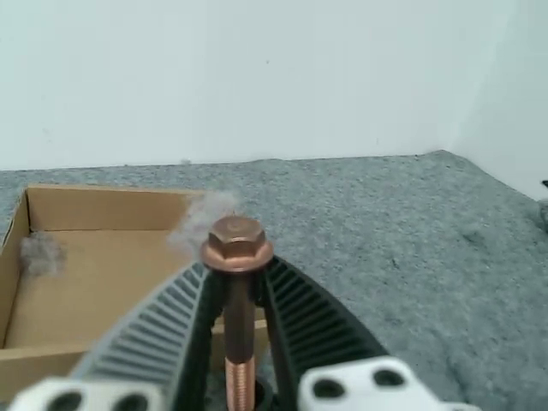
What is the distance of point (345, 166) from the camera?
0.518 meters

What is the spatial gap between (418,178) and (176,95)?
33.5 cm

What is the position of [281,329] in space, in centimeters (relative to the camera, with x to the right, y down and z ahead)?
(0.2, 3.0, 9.5)

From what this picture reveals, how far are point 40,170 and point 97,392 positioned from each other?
0.380m

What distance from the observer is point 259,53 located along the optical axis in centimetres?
42.3

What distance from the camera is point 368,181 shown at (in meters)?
0.493

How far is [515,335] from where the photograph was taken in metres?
0.305

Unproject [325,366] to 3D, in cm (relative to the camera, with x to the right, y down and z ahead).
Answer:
(1.1, 3.3, 8.0)

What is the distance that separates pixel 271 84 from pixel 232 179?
0.122 m

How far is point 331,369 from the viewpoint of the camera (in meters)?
0.078

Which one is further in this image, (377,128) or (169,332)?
(377,128)

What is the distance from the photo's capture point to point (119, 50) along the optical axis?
14.20 inches

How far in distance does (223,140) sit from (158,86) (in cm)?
10.1

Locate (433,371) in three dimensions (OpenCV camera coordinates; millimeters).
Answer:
(108, 109, 259)

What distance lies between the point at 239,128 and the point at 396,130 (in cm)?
26.1

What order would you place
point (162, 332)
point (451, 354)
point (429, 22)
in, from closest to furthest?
point (162, 332)
point (451, 354)
point (429, 22)

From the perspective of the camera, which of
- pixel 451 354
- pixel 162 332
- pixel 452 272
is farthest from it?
pixel 452 272

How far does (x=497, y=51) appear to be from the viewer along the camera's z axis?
576mm

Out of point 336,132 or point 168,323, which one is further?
point 336,132

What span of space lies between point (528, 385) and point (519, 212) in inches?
12.07

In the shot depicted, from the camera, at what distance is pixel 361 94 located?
20.41 inches

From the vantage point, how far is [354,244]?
367 mm
